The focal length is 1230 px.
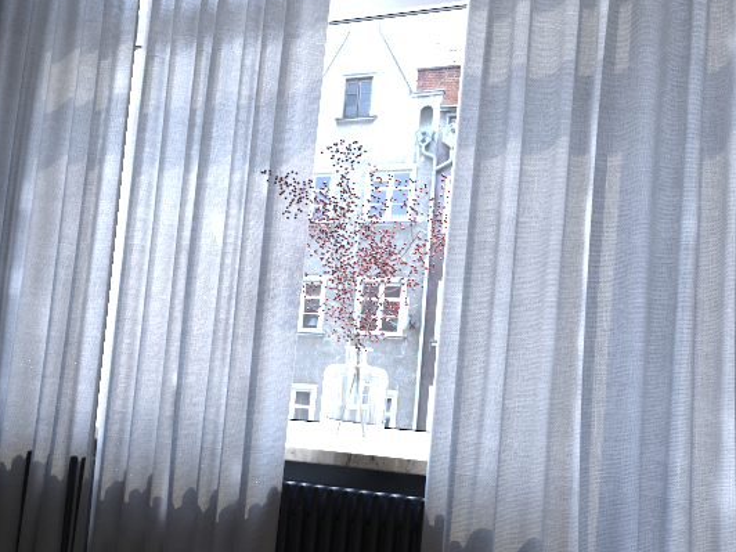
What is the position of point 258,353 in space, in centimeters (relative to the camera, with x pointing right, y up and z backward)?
(-29, -21, -326)

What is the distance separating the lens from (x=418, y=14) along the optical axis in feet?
12.1

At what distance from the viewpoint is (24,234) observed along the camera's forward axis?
3923mm

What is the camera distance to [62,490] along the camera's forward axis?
361 cm

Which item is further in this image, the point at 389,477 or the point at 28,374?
the point at 28,374

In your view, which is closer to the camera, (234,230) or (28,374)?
(234,230)

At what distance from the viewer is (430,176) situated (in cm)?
357

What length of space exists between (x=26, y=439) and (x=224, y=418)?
84 centimetres

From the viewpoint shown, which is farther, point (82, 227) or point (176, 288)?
point (82, 227)

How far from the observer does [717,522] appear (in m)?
2.57

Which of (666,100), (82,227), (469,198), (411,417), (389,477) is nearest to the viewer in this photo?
(666,100)

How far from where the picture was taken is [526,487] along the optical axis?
283 cm

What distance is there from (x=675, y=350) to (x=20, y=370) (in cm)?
206

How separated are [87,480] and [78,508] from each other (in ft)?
0.41

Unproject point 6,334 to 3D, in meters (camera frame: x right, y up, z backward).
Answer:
(-1.16, -0.19, -3.89)

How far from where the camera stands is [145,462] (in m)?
3.44

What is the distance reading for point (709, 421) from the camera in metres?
2.58

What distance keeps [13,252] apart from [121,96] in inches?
24.6

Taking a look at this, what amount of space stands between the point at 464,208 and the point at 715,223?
2.11 ft

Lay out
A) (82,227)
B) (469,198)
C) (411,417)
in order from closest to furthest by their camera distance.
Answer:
(469,198), (411,417), (82,227)

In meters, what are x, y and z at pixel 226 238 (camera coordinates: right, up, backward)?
(-0.39, 0.10, -3.37)

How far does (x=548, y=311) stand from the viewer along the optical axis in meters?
2.90

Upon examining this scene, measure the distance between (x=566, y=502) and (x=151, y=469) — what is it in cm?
127
